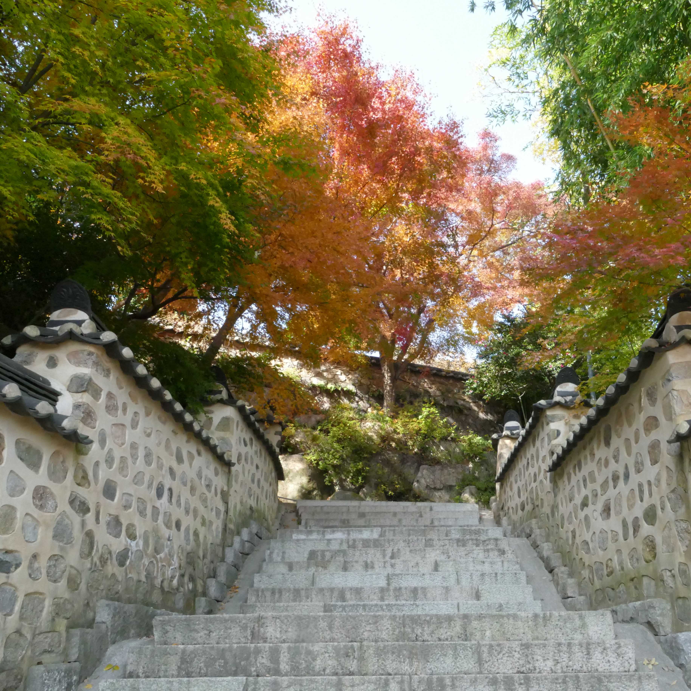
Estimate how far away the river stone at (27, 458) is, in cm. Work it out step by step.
Edges: (15, 445), (42, 462)
True span ≈ 16.5 cm
Apparent span = √((42 - 15)² + (462 - 445)²) = 32 px
Focal length ≈ 720 px
Depth = focal length · true span / apparent span = 720 · 16.5 / 32 = 371.2 cm
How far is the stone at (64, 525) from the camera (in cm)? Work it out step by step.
Edges: (64, 510), (64, 544)
True span ≈ 18.9 cm
Apparent span = 544 - 510 = 34 px
Depth = focal length · true span / apparent span = 720 · 18.9 / 34 = 400.2 cm
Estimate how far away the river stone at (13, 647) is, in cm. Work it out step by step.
Edges: (18, 631), (11, 667)
True span ≈ 16.9 cm
Apparent span = √((18 - 11)² + (667 - 631)²) = 37 px
Depth = focal length · true span / apparent span = 720 · 16.9 / 37 = 328.9 cm
